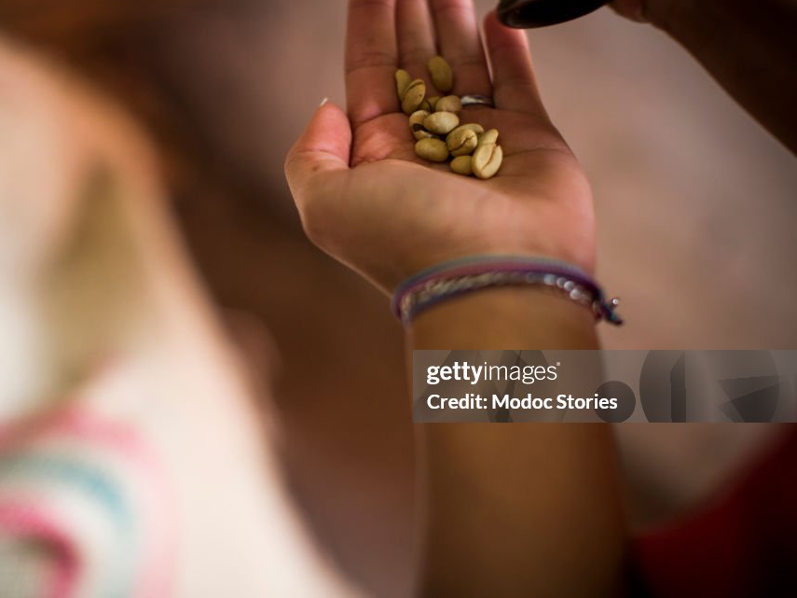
Straight-line distance, the surface at column 570, row 421 to the beaded bracelet seen at column 500, row 275: 0.046m.
The range from the camera to the beaded bracelet seen at column 500, row 275 is 0.263m.
Going straight from the surface at column 790, row 485 to the surface at column 94, row 504 covers 0.235m.
Of the two, the surface at column 790, row 485 and the surface at column 375, row 26, the farther is the surface at column 375, row 26.
The surface at column 94, row 504 is at a depth of 0.343m.
The photo places the surface at column 570, row 421 at a depth of 0.257m.
